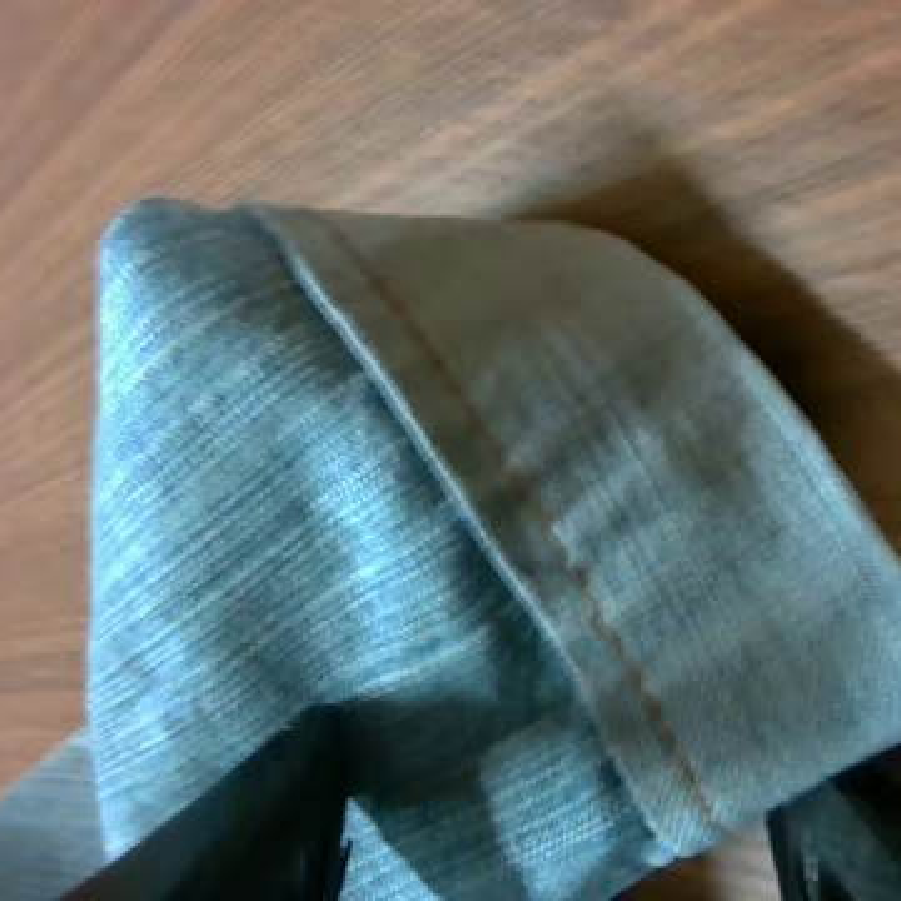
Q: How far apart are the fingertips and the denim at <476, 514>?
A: 0.035 metres
